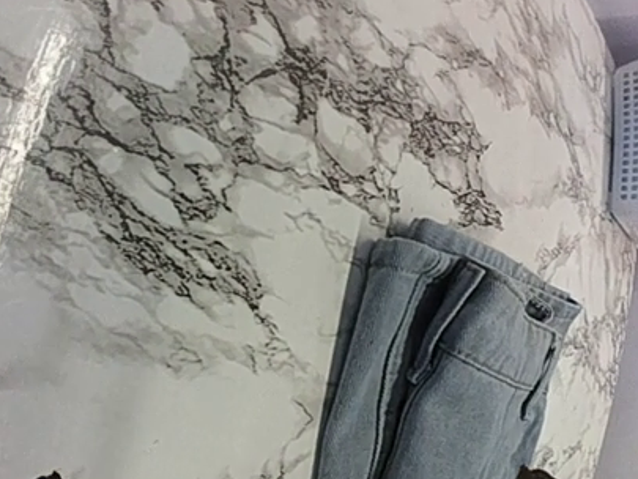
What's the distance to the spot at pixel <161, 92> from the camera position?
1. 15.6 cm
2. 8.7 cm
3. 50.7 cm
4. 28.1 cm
1.
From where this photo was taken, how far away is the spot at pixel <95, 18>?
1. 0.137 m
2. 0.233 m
1.
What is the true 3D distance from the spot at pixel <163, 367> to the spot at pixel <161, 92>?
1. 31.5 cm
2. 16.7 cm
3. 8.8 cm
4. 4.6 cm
3.
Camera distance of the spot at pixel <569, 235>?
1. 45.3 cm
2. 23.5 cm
1.
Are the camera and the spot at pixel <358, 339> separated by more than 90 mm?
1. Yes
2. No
1.
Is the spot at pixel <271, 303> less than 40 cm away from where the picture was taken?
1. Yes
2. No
1.
